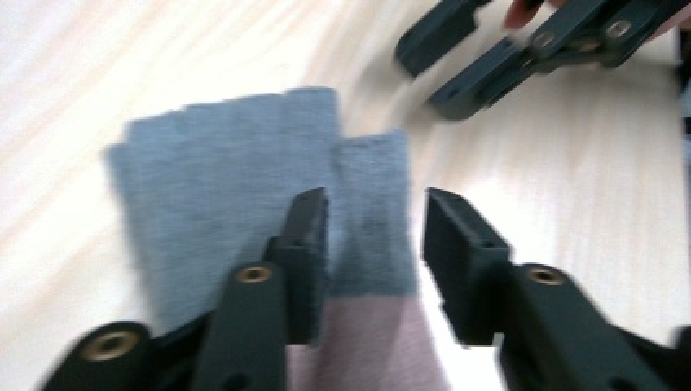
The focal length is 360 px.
- depth to point column 333, row 189: 15.7cm
- d(the glove at pixel column 220, row 171, point column 349, row 256): 6.6cm
- depth at the glove at pixel column 220, row 171: 15.1cm
- point column 541, row 235 depth from viewpoint: 17.3cm
- proximity winner point column 605, row 209 vs point column 240, row 201: Point column 240, row 201
- point column 136, row 245 compared to point column 263, row 101, nearer: Point column 136, row 245
